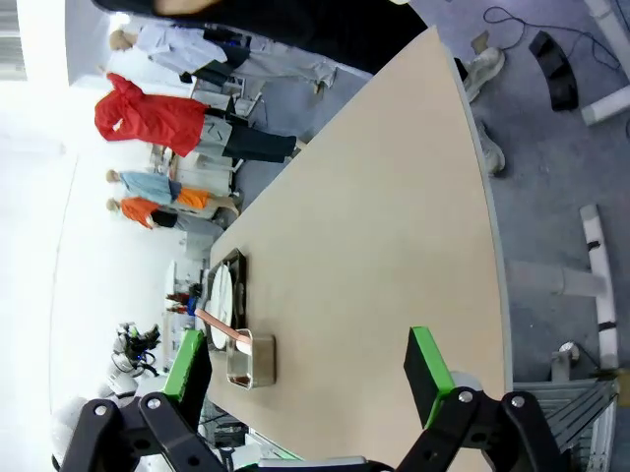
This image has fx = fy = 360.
Is it the spot at pixel <77, 145> or the spot at pixel <540, 125> that's closer to the camera?

The spot at pixel <540, 125>.

How far back from the lens is the spot at pixel <423, 195>?

40.5 centimetres.

How far back from the lens is the spot at pixel <349, 289>?

51.5 centimetres.

